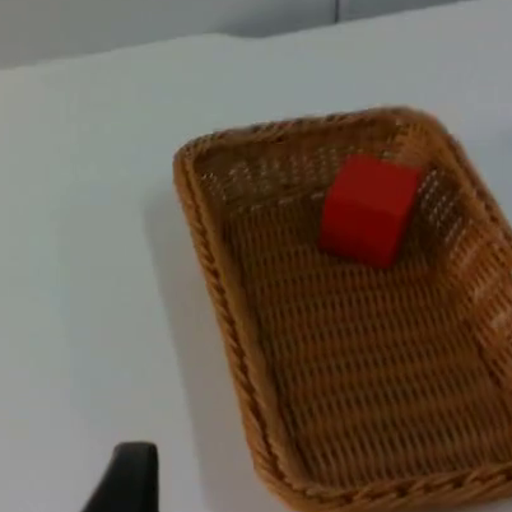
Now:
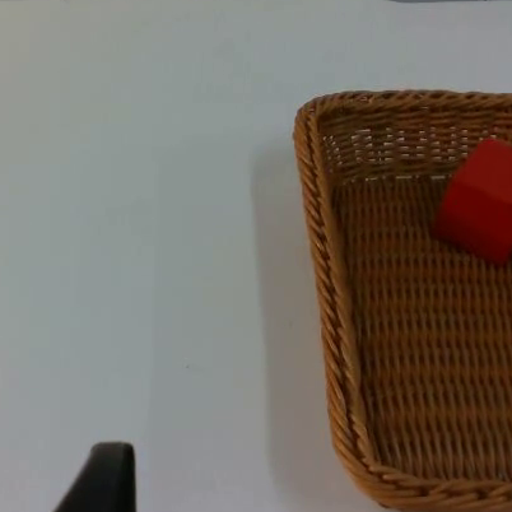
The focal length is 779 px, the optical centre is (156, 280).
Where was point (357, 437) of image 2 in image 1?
[276, 458]
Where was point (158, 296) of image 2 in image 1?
[71, 355]
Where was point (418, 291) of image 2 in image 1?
[316, 306]
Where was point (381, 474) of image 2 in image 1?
[304, 490]
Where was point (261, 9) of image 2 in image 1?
[129, 63]
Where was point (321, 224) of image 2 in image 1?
[212, 260]
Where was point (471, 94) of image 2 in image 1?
[331, 117]
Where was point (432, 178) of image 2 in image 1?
[312, 198]
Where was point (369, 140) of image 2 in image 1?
[247, 172]
